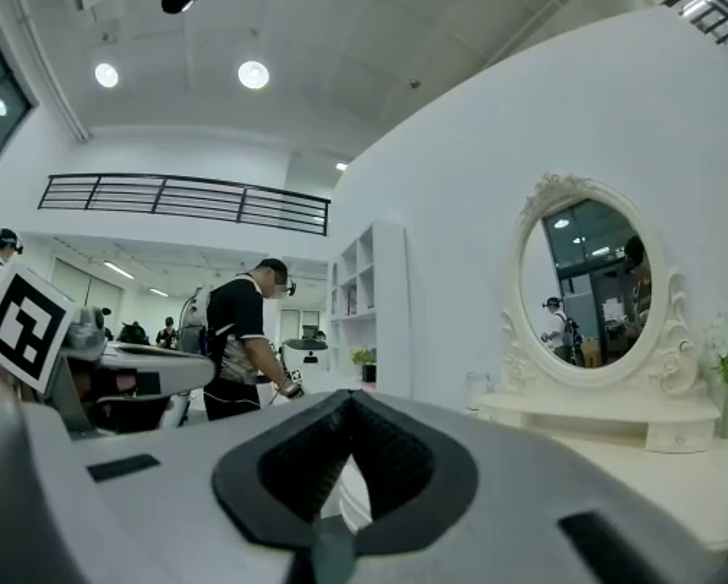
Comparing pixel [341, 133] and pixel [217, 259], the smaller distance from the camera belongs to pixel [217, 259].
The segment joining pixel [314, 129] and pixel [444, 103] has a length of 3.93 m.
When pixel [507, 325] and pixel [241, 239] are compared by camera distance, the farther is pixel [241, 239].
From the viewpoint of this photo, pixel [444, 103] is 1.18 m away.
